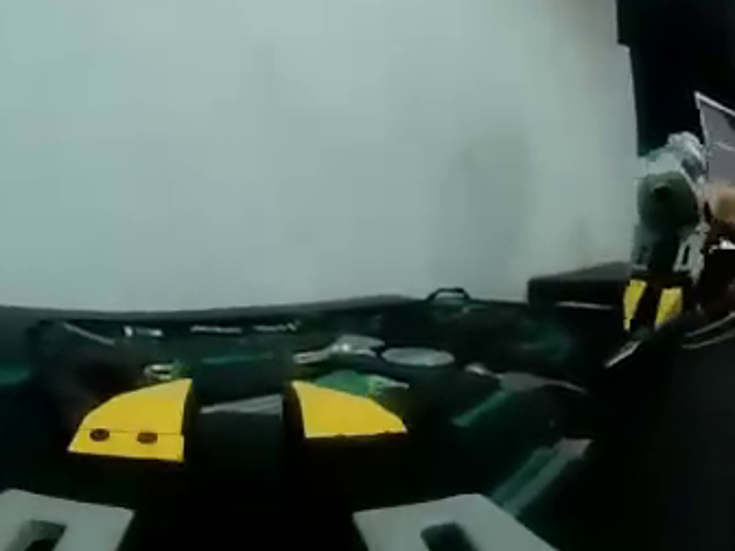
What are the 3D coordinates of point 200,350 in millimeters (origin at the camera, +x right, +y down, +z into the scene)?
(-117, 58, 317)

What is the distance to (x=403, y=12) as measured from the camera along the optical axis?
38.48 inches

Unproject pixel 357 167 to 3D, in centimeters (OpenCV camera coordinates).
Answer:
(-1.8, -21.3, 90.4)

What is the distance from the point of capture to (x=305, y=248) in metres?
0.832

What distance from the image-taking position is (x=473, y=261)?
1245mm

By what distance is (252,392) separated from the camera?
247mm

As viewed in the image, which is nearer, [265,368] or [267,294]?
[265,368]

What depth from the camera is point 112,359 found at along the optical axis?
262mm

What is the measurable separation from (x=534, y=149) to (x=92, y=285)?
1.404 metres

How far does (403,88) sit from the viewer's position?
0.985m

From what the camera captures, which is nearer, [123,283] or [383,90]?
[123,283]

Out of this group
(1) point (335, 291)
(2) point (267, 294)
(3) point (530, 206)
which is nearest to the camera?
(2) point (267, 294)

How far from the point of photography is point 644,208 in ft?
1.450

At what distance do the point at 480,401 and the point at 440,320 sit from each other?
26.8 cm

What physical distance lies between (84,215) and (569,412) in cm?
61.0

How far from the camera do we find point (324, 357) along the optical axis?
0.338 metres

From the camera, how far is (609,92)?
7.427 ft

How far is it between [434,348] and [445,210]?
79.3cm

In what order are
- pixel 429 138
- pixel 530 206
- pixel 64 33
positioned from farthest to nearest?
pixel 530 206, pixel 429 138, pixel 64 33

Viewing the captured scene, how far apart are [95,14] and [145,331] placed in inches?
19.64

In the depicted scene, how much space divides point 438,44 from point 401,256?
21.64 inches

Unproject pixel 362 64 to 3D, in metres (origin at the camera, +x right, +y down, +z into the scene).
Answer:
(0.001, -0.432, 0.892)

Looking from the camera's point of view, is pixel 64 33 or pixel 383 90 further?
pixel 383 90
